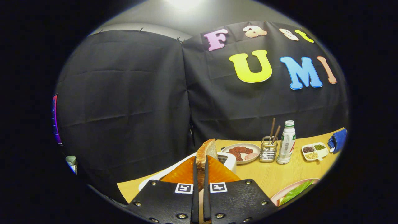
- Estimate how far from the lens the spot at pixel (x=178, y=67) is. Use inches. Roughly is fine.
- 34 in
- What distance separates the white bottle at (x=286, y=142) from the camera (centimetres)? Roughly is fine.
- 26 cm
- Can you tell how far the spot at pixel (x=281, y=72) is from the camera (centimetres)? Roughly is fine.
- 47 cm
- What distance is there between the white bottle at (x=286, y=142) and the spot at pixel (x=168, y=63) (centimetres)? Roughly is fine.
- 103 cm
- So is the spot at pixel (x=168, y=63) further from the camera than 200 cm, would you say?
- no
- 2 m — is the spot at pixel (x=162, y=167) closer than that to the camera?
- yes
